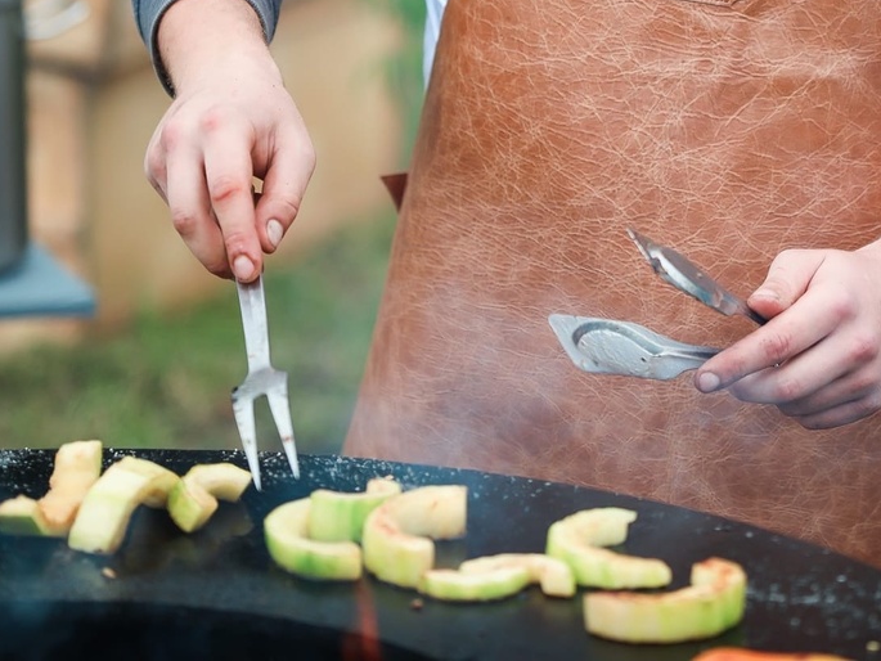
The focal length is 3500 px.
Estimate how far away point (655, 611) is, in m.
2.367
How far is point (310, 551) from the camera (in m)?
2.436
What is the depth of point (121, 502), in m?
2.452
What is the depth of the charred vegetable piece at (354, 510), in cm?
246.5
